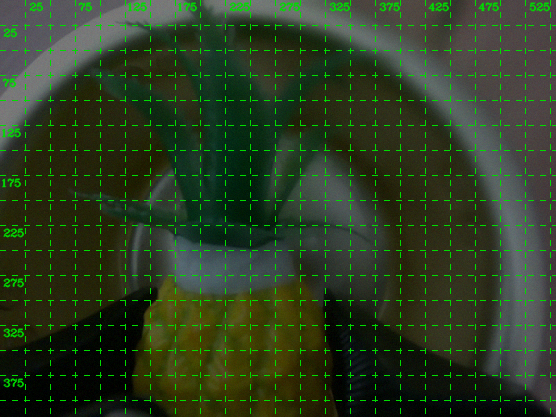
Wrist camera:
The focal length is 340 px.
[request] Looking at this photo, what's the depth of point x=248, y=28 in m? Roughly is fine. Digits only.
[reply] 0.09
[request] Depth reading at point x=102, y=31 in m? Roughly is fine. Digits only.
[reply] 0.09
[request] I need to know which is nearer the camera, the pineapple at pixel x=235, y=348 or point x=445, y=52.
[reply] pineapple at pixel x=235, y=348
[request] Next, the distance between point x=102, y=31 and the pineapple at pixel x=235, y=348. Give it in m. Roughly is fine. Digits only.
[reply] 0.09
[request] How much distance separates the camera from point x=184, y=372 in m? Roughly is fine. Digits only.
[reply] 0.07
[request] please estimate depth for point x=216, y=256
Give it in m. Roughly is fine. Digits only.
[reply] 0.08
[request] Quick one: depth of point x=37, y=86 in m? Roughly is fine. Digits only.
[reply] 0.09
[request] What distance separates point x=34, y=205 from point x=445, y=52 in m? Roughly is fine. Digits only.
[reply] 0.19
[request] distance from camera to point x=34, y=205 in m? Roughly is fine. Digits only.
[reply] 0.11
